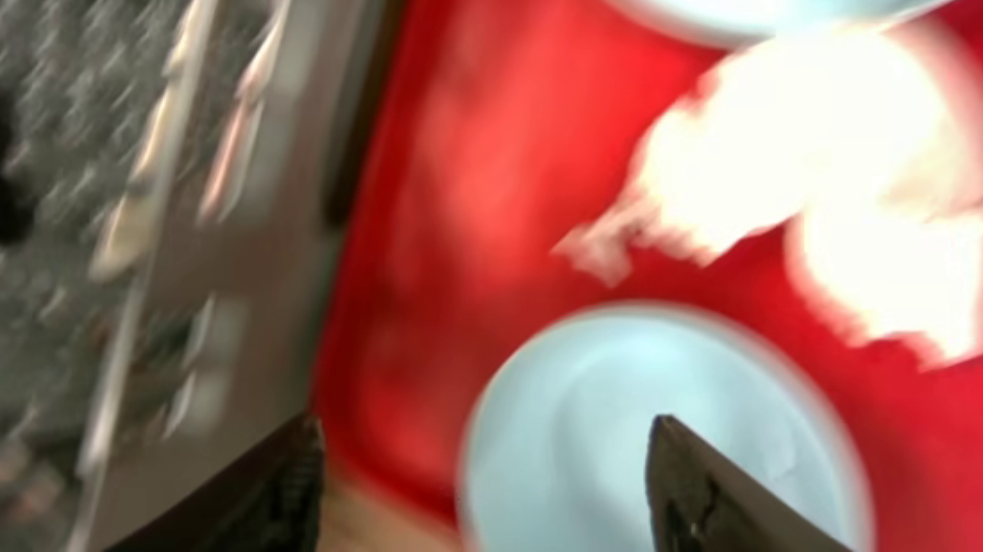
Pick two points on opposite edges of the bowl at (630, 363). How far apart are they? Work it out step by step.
Real size: about 13.1 cm
Edges: (469, 428), (842, 428)
Size in pixels = 842 - 469 = 373 px
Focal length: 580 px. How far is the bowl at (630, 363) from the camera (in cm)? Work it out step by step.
Depth = focal length * real size / size in pixels = 580 * 13.1 / 373 = 20.4 cm
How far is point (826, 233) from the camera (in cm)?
18.6
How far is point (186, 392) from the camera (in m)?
0.233
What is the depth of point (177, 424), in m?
0.233
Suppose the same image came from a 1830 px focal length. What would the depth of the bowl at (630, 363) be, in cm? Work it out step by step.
Depth = focal length * real size / size in pixels = 1830 * 13.1 / 373 = 64.3 cm
